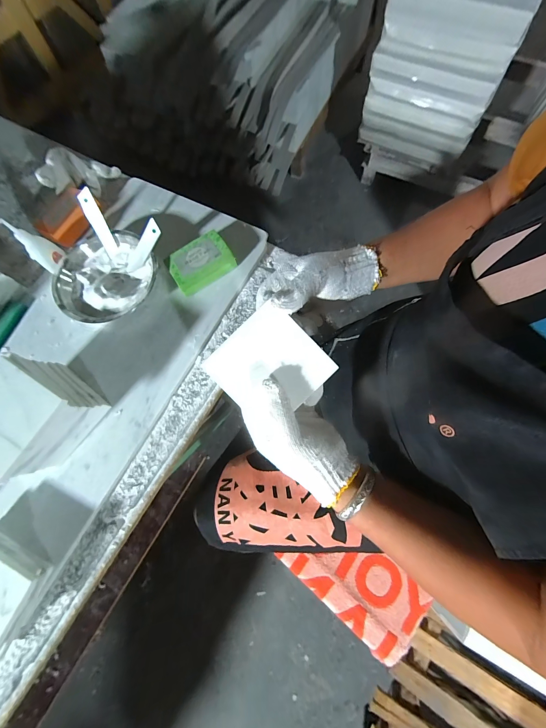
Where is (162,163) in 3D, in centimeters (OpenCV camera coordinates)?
(-53.4, -97.1, 135.1)

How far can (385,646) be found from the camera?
0.411m

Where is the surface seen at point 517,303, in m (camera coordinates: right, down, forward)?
(0.168, -0.041, 0.183)

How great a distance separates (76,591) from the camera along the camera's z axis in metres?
0.329

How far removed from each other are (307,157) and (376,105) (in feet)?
1.675

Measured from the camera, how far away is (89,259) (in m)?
0.422

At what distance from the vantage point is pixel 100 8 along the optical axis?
5.563 ft

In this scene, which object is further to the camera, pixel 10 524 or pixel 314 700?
pixel 314 700

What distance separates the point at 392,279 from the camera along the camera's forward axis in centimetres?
33.2

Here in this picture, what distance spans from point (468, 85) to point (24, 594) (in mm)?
1748

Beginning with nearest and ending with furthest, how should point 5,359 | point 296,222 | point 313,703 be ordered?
point 5,359
point 313,703
point 296,222

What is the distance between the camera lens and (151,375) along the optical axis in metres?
0.388

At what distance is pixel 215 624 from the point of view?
0.967 meters

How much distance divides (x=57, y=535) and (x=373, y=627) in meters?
0.484

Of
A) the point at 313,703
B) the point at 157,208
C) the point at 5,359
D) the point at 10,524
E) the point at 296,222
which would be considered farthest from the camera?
the point at 296,222

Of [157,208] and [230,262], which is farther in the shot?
[157,208]

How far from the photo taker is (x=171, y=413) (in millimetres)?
378

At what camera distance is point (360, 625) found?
1.378 ft

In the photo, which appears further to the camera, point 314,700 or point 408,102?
point 408,102

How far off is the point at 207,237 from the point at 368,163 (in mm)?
1447

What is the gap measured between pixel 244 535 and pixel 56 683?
74.1 centimetres

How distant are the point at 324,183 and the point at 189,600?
2.135 m

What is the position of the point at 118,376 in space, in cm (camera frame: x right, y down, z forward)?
(-22.1, 1.9, 39.3)
